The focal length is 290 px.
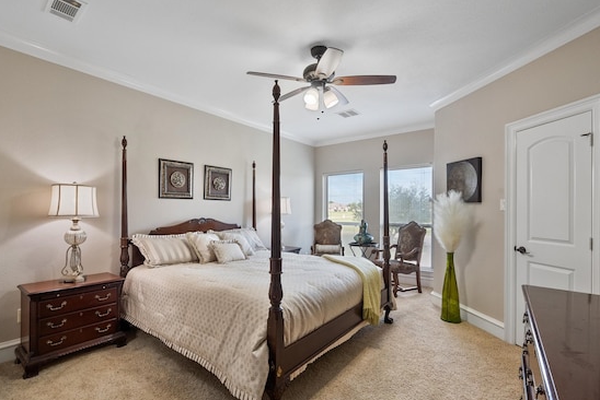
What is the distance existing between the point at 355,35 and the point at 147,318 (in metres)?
3.08

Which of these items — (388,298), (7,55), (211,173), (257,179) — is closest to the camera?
(7,55)

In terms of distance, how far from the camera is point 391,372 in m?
2.38

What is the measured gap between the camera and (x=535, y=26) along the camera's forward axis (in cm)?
250

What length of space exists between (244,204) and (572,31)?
4005mm

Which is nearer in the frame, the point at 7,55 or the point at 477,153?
the point at 7,55

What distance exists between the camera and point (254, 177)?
15.7 feet

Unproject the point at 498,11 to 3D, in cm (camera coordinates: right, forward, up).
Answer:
(144, 229, 138)

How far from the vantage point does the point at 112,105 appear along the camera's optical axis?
124 inches

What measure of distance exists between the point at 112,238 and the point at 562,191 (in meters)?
4.31

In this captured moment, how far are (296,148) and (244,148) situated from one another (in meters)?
1.43

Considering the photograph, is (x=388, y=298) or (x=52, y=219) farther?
(x=388, y=298)

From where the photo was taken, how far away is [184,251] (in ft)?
10.6

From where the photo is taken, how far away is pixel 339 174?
6138 millimetres

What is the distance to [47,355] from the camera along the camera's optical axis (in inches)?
87.0

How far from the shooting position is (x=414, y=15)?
7.60 feet

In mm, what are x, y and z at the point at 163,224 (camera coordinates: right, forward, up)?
(-1712, 3575, -311)

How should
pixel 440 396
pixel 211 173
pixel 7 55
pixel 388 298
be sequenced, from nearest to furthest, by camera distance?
pixel 440 396 < pixel 7 55 < pixel 388 298 < pixel 211 173

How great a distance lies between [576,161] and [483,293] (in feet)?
5.20

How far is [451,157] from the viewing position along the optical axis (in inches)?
152

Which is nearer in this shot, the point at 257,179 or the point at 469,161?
the point at 469,161

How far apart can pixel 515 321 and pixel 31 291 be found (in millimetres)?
4314

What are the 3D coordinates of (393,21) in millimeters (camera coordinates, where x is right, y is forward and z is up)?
(712, 2368, 1375)
